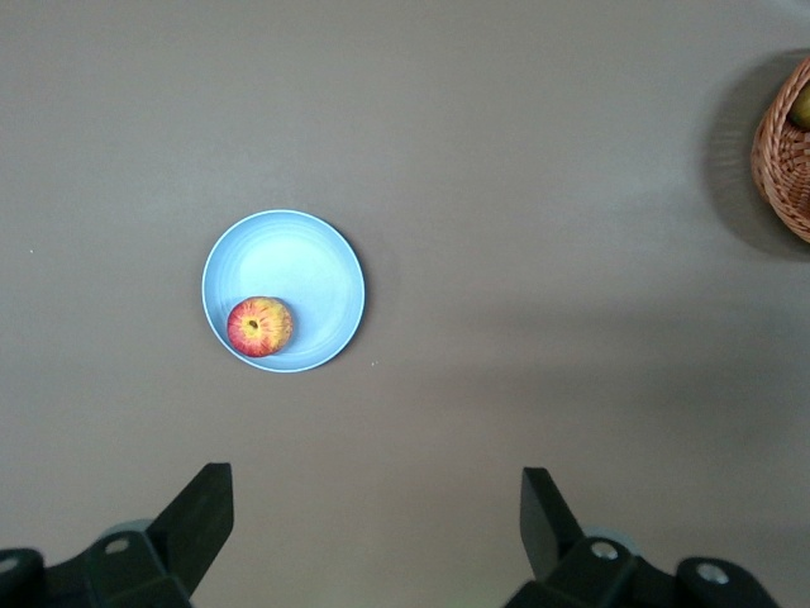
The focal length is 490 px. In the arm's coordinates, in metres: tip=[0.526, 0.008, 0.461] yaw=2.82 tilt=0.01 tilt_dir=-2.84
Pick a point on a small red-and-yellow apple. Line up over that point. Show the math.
Small red-and-yellow apple: pixel (260, 322)
Going straight down, the gripper lands at: (399, 327)
Error right in the image ≈ -0.160 m
Error up in the image ≈ 0.017 m
Image right, in the arm's axes = (cos(yaw), sin(yaw)) = (cos(2.82), sin(2.82)) = (-0.949, 0.316)
Image up, in the arm's axes = (-sin(yaw), cos(yaw)) = (-0.316, -0.949)
Move = error right · image right + error up · image up = -0.160 · (-0.949, 0.316) + 0.017 · (-0.316, -0.949) = (0.146, -0.067) m
Target = tip + move = (0.526, 0.008) + (0.146, -0.067) = (0.672, -0.059) m
Distance to move = √(0.146² + (-0.067)²) = 0.161 m
Lined up to begin with (within 0.02 m)? 0.161 ≥ 0.02, so no
